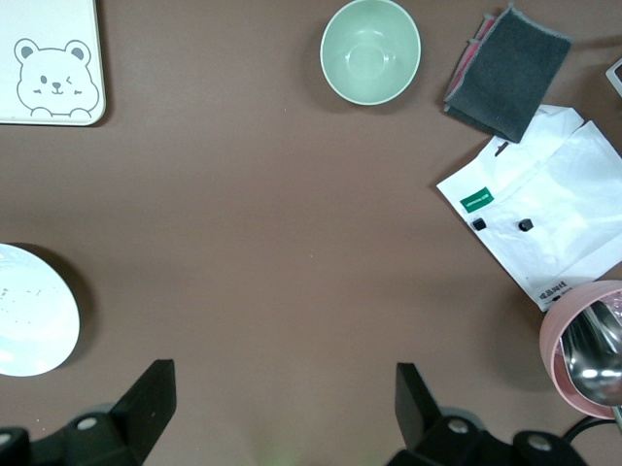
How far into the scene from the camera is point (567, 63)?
49.6 cm

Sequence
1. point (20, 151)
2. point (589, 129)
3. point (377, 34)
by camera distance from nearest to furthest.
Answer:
point (377, 34)
point (589, 129)
point (20, 151)

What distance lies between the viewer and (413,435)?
121 millimetres

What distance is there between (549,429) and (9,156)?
963 mm

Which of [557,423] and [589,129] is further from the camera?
[557,423]

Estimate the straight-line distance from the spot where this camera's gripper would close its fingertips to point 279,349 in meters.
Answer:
0.47

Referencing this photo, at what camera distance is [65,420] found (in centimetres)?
66.1

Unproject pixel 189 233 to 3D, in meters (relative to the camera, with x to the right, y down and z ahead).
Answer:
(-0.189, -0.002, 0.570)

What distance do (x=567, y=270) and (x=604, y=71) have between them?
27.9cm

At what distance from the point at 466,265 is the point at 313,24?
1.332 feet

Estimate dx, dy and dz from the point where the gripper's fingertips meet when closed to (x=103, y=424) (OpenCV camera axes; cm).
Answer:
(-5.0, -0.5, -5.7)

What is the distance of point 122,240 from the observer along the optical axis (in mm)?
577

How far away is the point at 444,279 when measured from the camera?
22.58 inches

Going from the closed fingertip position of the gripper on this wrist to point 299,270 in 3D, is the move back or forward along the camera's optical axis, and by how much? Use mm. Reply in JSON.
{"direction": "forward", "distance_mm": 414}

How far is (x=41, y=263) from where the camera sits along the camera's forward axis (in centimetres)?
55.8

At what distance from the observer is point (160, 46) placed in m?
0.51

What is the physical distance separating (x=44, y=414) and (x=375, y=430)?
584mm

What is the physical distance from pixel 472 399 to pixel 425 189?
1.196 ft

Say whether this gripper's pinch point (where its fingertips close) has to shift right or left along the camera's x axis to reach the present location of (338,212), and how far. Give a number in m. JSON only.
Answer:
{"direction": "right", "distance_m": 0.048}

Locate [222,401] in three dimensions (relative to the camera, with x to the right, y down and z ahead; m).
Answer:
(-0.156, 0.286, 0.640)

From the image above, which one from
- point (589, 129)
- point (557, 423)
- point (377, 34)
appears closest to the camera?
point (377, 34)

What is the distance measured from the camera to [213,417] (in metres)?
0.65

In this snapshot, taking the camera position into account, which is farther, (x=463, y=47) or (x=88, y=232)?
(x=88, y=232)

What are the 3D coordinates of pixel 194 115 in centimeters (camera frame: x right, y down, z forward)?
(-16.7, -16.8, 52.8)

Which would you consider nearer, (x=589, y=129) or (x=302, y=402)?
(x=589, y=129)

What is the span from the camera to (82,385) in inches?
25.32

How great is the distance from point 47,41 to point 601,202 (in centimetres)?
80.6
